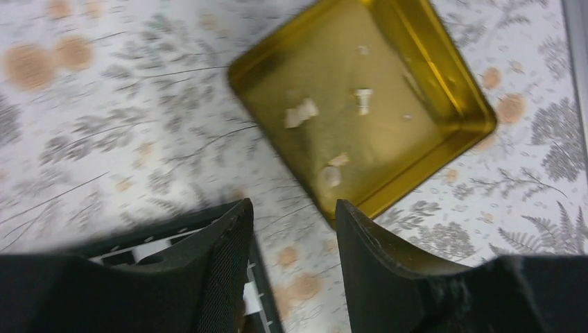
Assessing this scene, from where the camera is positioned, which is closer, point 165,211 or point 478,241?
point 165,211

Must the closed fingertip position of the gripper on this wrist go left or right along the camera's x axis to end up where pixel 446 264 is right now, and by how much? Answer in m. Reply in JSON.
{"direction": "right", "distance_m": 0.036}

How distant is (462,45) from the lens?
29.2cm

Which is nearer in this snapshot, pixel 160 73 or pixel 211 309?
pixel 211 309

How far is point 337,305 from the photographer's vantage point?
0.318 meters

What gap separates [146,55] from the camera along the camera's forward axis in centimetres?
26.8

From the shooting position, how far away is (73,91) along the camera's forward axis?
26.6 centimetres

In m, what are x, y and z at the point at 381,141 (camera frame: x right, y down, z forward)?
(0.082, -0.028, 0.294)

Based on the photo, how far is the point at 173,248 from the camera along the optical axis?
8.4 cm

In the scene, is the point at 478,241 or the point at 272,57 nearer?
the point at 272,57

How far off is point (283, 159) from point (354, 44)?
12.6cm

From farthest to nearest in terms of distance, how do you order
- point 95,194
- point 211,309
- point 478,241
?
1. point 478,241
2. point 95,194
3. point 211,309

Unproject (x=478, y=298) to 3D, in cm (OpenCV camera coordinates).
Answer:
(2.4, 1.7, 3.8)

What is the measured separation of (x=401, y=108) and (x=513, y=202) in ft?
0.543

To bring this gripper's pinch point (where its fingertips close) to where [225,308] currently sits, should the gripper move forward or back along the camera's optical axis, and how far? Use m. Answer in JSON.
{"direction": "back", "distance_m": 0.058}

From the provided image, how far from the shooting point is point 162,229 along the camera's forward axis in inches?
10.77

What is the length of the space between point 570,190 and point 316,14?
331 mm

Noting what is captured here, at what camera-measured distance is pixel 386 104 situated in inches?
11.40

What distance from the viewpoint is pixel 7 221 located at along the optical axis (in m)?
0.276

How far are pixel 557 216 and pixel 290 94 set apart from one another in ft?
1.059

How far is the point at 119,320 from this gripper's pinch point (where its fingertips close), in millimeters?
109

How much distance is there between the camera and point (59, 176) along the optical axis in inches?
10.81

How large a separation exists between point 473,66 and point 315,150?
18.0 cm

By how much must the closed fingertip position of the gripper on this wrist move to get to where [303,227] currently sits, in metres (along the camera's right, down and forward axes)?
(0.007, 0.039, 0.153)

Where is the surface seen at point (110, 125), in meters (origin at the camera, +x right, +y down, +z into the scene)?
(-0.171, -0.041, 0.273)

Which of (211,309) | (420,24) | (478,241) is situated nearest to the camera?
(211,309)

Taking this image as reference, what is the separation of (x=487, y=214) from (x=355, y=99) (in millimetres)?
192
